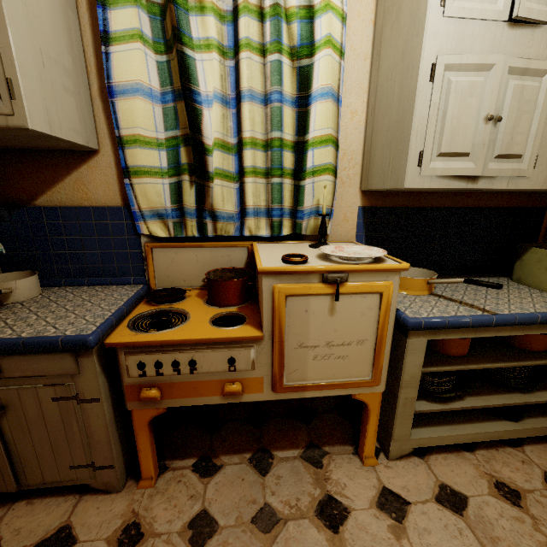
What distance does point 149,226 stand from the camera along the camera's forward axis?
1508 mm

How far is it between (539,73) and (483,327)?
1.08 meters

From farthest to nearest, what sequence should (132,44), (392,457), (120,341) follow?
(392,457) > (132,44) > (120,341)

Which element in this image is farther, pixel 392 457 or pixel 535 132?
pixel 392 457

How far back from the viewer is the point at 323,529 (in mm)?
1128

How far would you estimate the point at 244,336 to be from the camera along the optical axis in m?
1.11

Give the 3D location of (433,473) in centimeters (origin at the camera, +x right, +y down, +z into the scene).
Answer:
(80, 99, 136)

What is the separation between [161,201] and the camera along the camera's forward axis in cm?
150

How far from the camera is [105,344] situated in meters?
1.05

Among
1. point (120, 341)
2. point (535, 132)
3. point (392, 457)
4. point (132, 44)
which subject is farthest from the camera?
point (392, 457)

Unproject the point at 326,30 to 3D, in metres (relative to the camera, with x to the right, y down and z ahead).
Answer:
(0.25, -1.14, 1.28)

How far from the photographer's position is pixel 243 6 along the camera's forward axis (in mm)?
1275

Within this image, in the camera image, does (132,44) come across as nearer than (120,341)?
No

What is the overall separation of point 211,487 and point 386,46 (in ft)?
7.40

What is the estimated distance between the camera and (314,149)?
1.44m

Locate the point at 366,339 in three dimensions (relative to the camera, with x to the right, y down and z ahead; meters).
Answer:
(0.40, 0.29, 1.19)

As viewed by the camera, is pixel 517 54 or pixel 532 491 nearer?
pixel 517 54

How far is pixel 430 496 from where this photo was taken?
126 cm

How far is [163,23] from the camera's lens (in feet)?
4.29

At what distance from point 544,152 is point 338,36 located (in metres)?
1.09

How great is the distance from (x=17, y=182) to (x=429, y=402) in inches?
97.2

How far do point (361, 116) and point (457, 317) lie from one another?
1168mm

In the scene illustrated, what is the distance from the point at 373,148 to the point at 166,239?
4.22 ft
